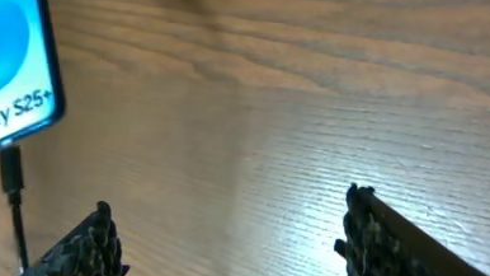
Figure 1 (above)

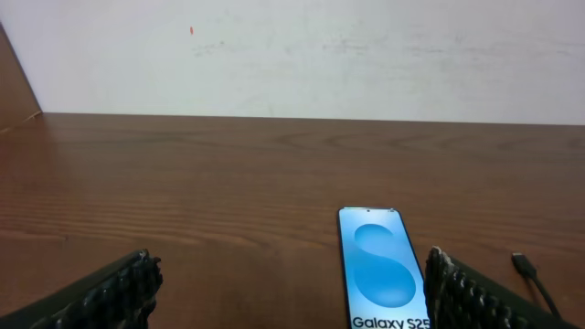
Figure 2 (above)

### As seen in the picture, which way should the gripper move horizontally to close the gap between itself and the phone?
right

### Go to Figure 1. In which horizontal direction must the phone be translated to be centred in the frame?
right

